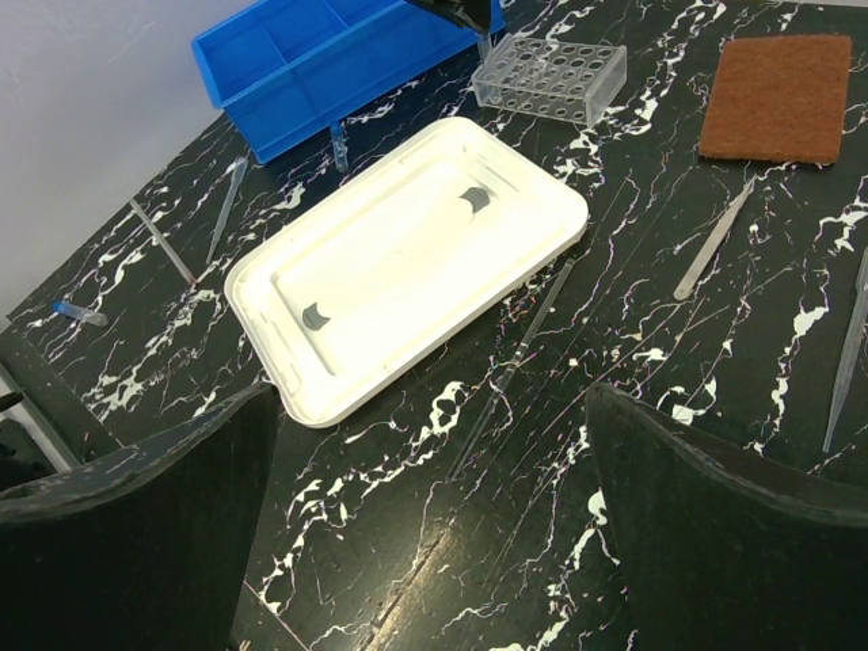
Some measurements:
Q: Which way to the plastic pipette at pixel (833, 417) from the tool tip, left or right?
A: Right
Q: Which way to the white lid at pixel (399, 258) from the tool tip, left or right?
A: Left
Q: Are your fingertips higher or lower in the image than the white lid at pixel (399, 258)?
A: Lower
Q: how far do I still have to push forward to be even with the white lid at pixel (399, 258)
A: About 11 inches
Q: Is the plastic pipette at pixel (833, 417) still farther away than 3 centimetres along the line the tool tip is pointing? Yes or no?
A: Yes
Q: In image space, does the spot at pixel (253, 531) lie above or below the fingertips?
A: Below
